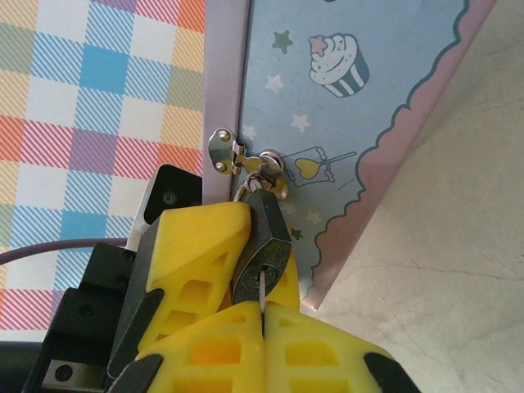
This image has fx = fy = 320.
<question>Euclidean distance to the gripper's fingertips: which is smaller, that of the thin silvery key @ x=262, y=288 or that of the pale blue cartoon tin @ x=360, y=106? Name the object.</question>
<answer>The thin silvery key.</answer>
<question>in the picture, is the small dark padlock @ x=262, y=241 down or up relative to the pale blue cartoon tin @ x=360, y=106?</question>
<answer>Down.</answer>
<question>Is the pale blue cartoon tin @ x=360, y=106 found to the left or right of the small dark padlock @ x=262, y=241 in this wrist-cam image?</question>
<answer>Right.</answer>
